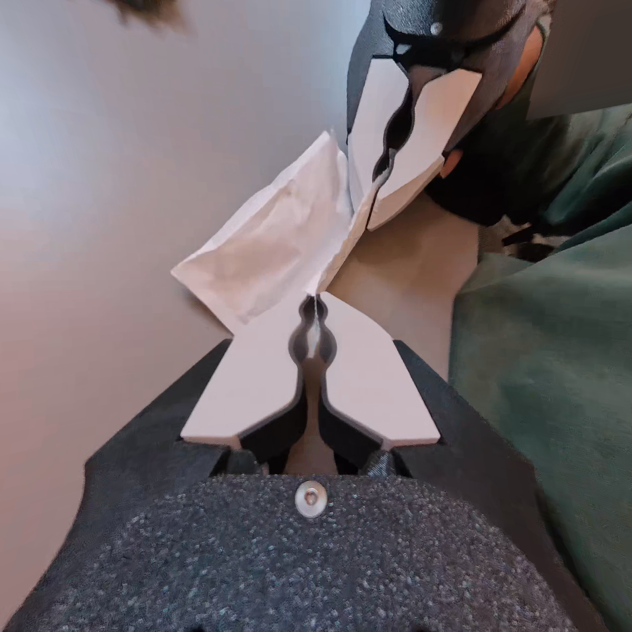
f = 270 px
what is distance of point x=62, y=33 to the camera
I need it in centimeters. Leave out the unit.
12.6
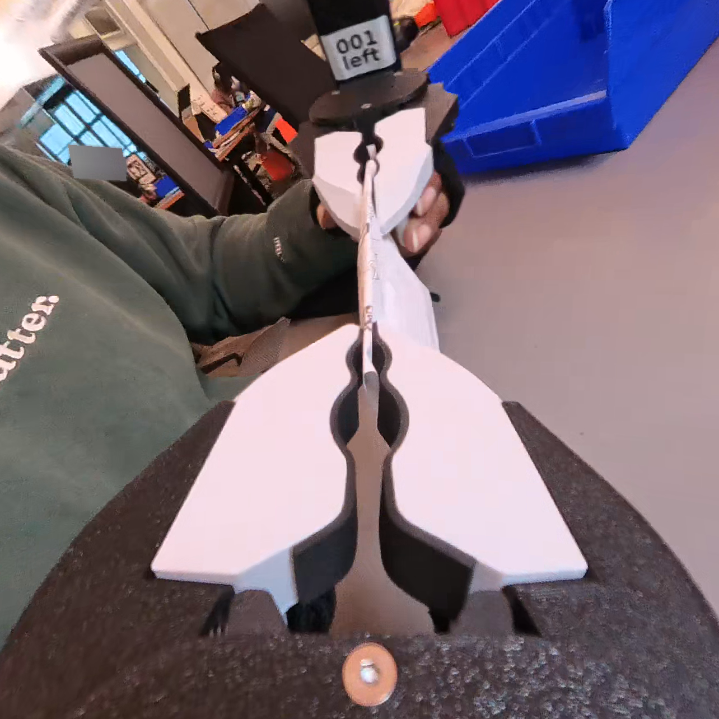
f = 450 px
what is distance of point x=276, y=623 to the camera
I need it in centimeters. Leave out the unit.
5.8
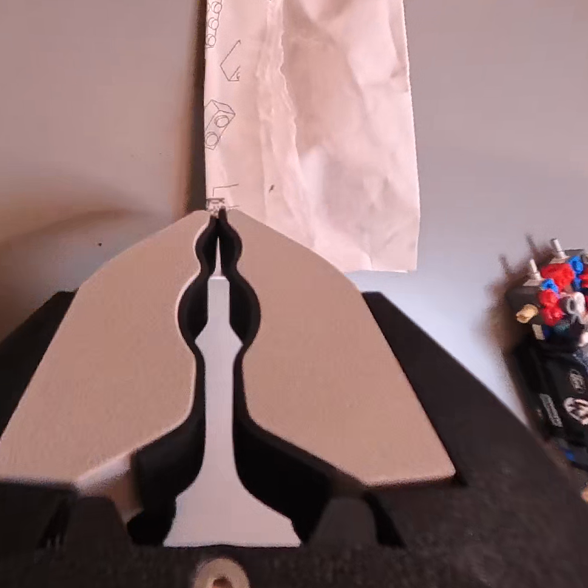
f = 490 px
what is distance of point x=172, y=81 to the camera
I need it in centimeters. Leave out the unit.
15.2
